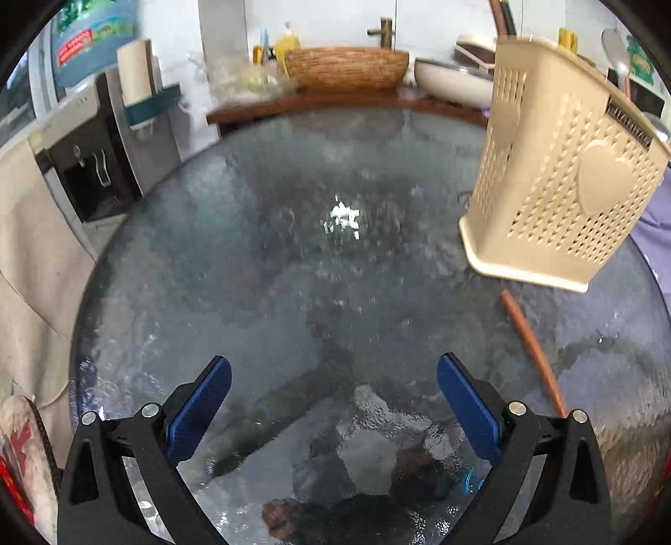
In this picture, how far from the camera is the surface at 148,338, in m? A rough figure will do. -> 0.14m
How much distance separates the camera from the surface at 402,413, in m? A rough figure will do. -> 0.11m
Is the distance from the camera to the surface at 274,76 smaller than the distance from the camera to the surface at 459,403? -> no
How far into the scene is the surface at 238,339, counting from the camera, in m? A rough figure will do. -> 0.14m
